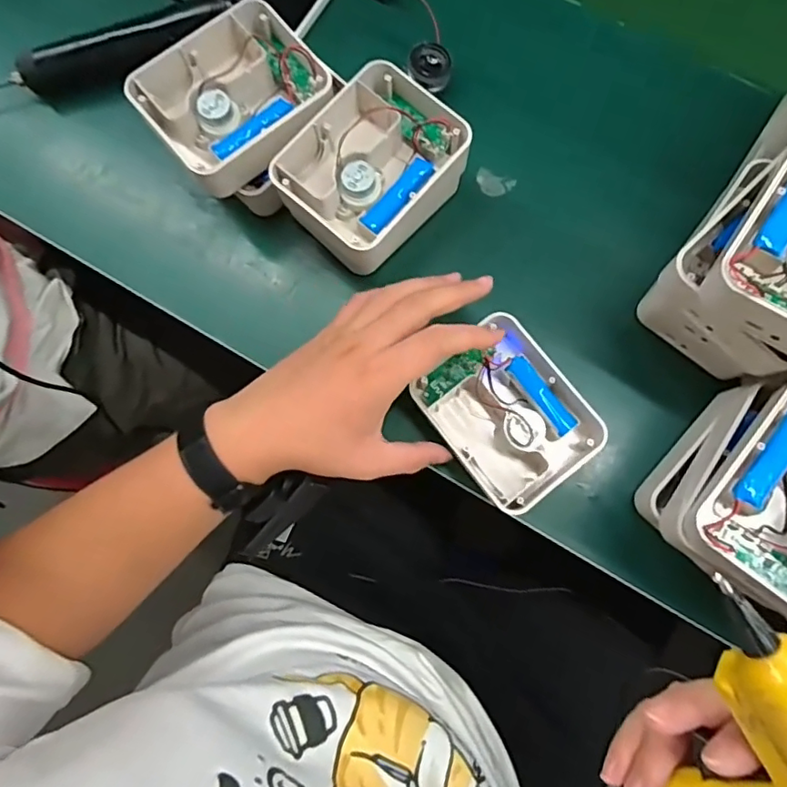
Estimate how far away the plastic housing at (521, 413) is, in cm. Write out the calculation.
Opposite edges: (456, 356), (563, 482)
Actual span ~ 12.7 cm
Apparent span = sqrt((563 - 456)**2 + (482 - 356)**2) = 165 px
Focal length ~ 550 px
Depth = focal length * actual span / apparent span = 550 * 12.7 / 165 = 42.3 cm
